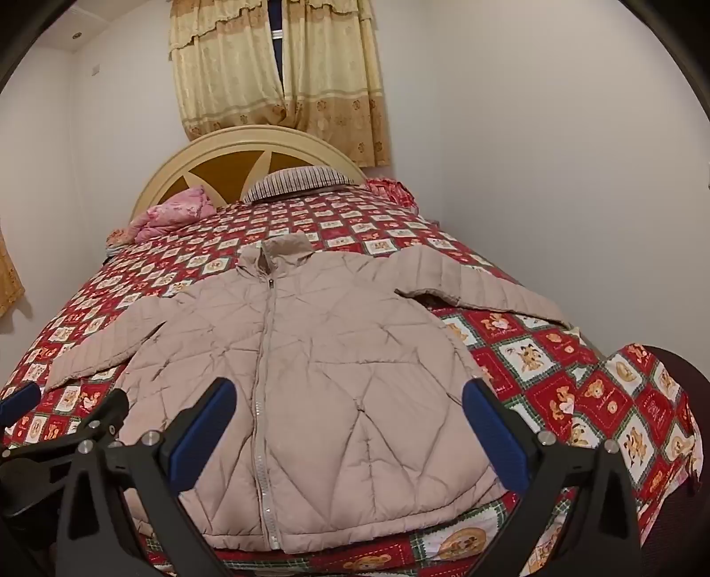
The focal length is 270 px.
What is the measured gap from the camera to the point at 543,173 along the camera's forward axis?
38.29 inches

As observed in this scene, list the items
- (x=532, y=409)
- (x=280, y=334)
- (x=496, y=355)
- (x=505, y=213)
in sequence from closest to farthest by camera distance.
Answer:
(x=532, y=409)
(x=496, y=355)
(x=280, y=334)
(x=505, y=213)

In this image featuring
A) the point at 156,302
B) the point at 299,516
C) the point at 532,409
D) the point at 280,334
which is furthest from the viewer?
the point at 156,302

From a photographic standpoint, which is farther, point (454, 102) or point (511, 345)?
point (454, 102)

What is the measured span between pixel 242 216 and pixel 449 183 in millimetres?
1526

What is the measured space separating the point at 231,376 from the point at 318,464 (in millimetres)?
161

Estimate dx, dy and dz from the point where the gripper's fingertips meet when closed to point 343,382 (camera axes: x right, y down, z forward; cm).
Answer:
(-0.5, 5.0, 16.1)

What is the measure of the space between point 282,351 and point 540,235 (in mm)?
1416

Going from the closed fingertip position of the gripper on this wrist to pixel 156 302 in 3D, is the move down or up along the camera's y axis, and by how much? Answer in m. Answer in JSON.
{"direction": "up", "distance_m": 0.040}

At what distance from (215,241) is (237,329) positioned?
676 mm

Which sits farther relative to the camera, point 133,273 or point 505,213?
point 505,213

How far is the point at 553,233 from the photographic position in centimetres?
104.2

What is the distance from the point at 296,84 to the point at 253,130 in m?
0.435

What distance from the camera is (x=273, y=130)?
149.6cm

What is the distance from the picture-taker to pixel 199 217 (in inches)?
52.82

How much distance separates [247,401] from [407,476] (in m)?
0.187

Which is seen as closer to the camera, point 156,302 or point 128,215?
point 156,302

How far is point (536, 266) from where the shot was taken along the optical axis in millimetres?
1232

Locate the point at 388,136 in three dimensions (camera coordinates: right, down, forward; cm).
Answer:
(29.2, -121.0, 168.6)

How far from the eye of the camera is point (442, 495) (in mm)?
177

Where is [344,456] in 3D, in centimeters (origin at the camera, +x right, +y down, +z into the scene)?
(-0.3, 13.6, 21.6)

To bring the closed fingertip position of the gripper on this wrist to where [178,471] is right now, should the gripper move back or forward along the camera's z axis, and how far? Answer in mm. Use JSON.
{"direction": "back", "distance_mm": 73}

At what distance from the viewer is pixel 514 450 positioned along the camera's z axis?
63mm

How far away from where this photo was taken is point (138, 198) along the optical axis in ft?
4.760

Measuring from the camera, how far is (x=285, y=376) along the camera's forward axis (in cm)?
30.7

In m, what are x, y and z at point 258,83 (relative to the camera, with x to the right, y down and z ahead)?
(-0.599, -1.473, 1.302)

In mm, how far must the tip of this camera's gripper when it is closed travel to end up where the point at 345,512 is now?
144
